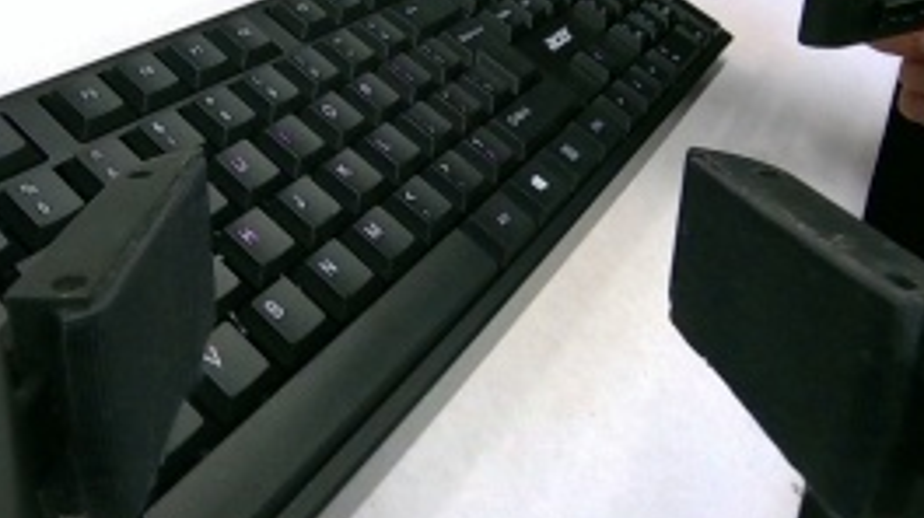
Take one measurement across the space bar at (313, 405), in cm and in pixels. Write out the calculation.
Real span ~ 1.6 cm
Opposite edges: (292, 382), (344, 439)
Apparent span = sqrt((344 - 292)**2 + (439 - 382)**2) = 77 px
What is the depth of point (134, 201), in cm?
8.6
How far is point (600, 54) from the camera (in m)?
0.315
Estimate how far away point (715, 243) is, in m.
0.092
